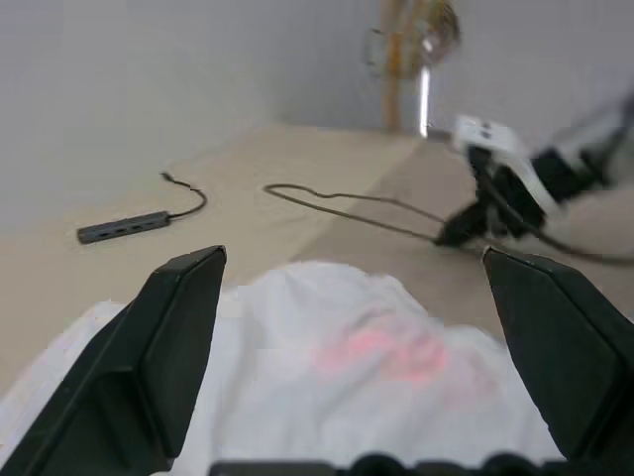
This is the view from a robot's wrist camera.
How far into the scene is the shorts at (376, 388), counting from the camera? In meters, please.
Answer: Approximately 0.268 m.
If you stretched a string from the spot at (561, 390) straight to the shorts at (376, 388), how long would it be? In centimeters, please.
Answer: Approximately 20.9 cm.
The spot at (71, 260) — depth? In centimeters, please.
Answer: Approximately 49.8 cm.
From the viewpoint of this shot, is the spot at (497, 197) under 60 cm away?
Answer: Yes.
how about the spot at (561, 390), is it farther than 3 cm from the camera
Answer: Yes.
